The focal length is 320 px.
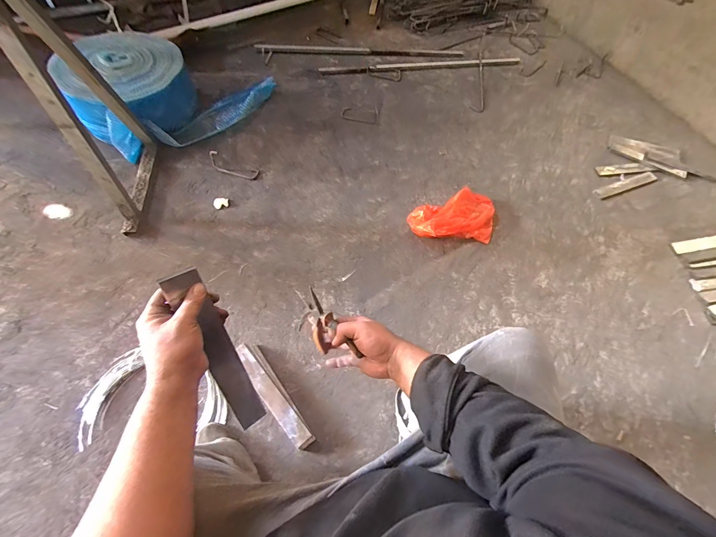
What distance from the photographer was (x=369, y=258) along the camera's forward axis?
1.11 meters

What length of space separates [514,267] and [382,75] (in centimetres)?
110.9

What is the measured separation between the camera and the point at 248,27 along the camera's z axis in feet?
4.98

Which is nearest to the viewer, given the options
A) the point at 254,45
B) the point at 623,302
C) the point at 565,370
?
the point at 565,370

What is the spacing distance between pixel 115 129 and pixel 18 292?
2.011 ft

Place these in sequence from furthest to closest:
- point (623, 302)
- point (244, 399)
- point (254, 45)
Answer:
point (254, 45)
point (623, 302)
point (244, 399)

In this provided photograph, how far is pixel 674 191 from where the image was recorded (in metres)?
1.36

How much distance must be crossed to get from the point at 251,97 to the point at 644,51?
188.9 centimetres

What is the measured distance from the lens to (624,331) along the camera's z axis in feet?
3.50

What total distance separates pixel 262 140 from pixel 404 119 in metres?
0.63

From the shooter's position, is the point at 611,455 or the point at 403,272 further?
the point at 403,272

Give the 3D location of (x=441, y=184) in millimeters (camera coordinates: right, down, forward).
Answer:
(344, -346, 1307)

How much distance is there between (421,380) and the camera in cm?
44.5

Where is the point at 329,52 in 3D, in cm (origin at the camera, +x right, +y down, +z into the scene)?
(-14.2, -107.9, 159.7)

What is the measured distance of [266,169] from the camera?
124.9 centimetres

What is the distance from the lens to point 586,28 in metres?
1.82

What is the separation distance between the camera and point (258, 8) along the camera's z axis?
5.114 ft

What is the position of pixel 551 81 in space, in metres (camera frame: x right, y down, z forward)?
(0.995, -0.962, 1.640)

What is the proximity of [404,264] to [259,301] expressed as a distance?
0.51 metres

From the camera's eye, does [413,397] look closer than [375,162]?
Yes

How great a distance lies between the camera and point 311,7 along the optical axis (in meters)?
1.72

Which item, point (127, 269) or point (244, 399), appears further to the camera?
point (127, 269)

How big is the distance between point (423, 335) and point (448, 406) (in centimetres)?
63.2
